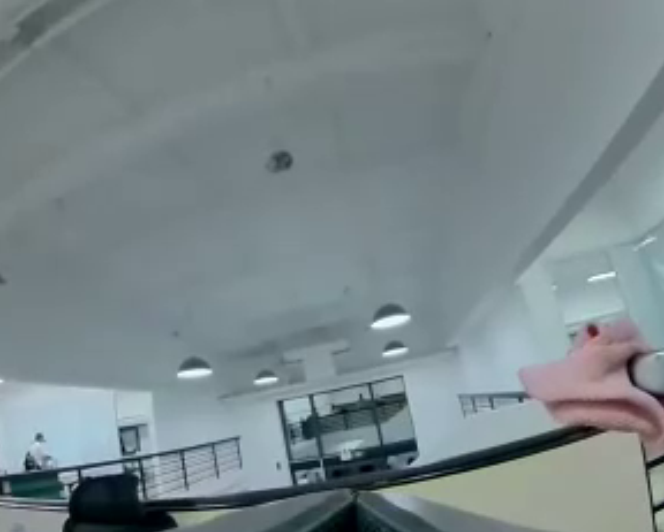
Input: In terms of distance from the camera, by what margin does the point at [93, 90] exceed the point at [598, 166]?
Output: Just about 0.47 meters.
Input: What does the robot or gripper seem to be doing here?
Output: It seems to be handling a piece of pink cloth.
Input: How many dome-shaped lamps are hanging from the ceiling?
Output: Four
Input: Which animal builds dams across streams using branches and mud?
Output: The beaver
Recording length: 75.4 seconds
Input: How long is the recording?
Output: The recording is 75.4 seconds long.
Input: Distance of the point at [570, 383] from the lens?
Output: 0.16 meters, roughly.
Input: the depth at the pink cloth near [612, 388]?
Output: The pink cloth near [612, 388] sits about 0.15 meters away.
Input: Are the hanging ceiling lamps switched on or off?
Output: Switched on
